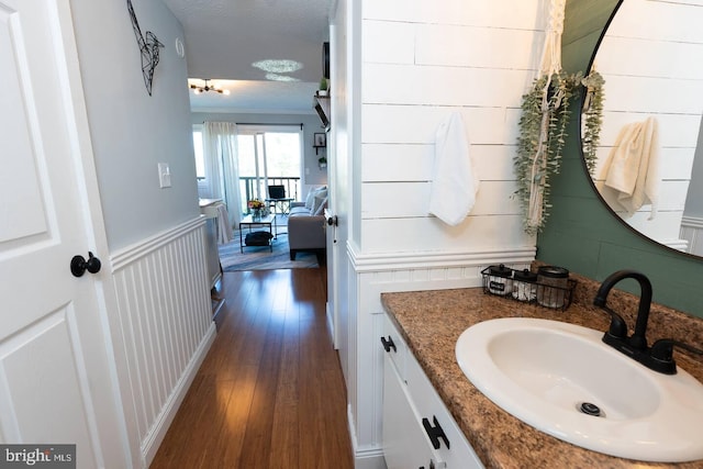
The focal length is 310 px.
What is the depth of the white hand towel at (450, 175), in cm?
102.2
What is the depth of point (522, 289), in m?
1.046
